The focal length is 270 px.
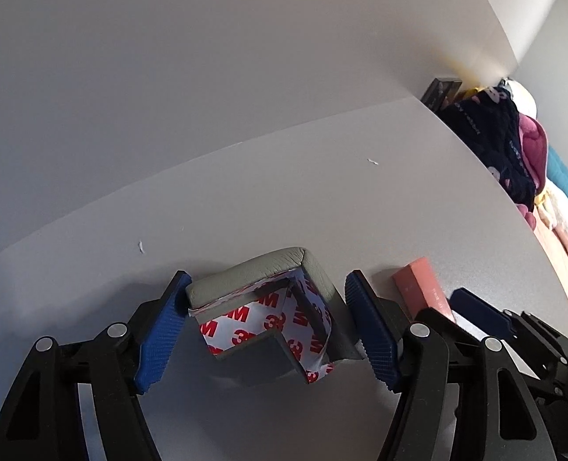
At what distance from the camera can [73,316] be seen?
104mm

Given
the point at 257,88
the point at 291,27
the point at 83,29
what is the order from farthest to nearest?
the point at 257,88 > the point at 291,27 > the point at 83,29

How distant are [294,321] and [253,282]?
2.8 cm

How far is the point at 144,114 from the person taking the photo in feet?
0.388

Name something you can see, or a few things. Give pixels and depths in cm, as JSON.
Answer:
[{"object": "grey table", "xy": [313, 207], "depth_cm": 18.0}]

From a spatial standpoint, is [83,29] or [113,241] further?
[113,241]

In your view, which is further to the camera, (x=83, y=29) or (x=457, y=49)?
(x=457, y=49)

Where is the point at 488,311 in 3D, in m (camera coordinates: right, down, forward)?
(0.137, 0.056, 0.138)

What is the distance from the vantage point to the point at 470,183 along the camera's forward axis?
0.267 meters

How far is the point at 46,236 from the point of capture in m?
0.116

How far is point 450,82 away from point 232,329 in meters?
0.529

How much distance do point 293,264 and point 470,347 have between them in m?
0.076

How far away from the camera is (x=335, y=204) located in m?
0.187

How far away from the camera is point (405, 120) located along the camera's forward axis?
28.6cm

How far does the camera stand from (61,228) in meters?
0.122

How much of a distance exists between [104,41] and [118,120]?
0.045 m

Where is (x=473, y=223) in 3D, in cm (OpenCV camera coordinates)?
(19.4, -0.4, 22.9)

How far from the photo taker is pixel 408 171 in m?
0.234
